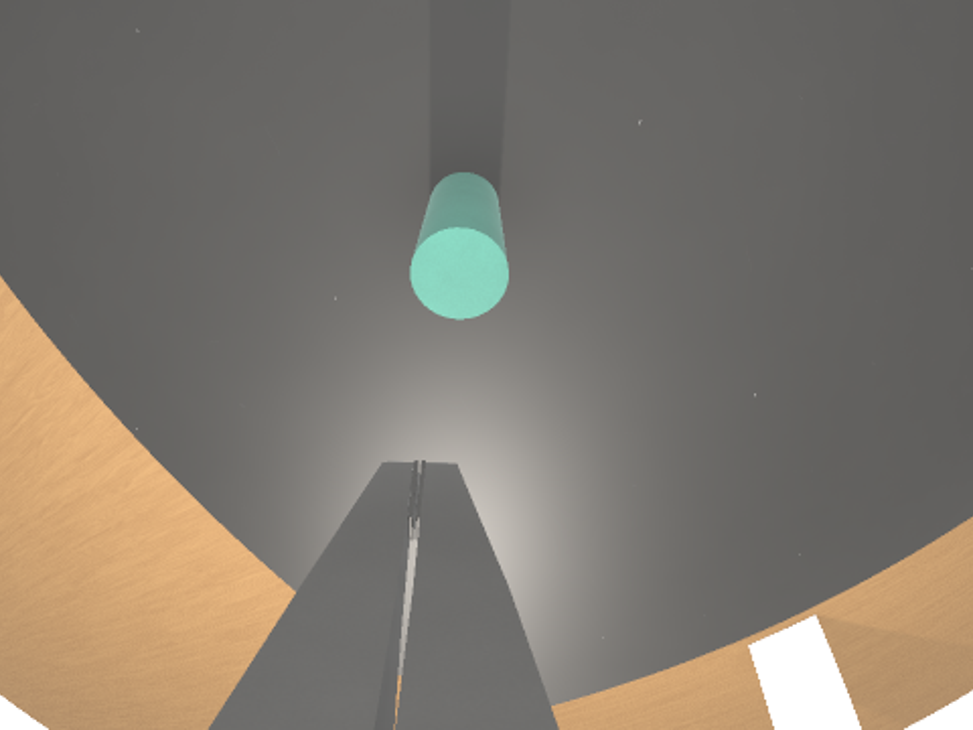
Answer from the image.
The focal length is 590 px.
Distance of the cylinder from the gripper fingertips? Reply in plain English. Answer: Around 7 cm to the cylinder.
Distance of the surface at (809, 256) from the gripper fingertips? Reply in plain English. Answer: Around 24 cm to the surface at (809, 256).
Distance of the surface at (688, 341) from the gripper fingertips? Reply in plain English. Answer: Around 20 cm to the surface at (688, 341).
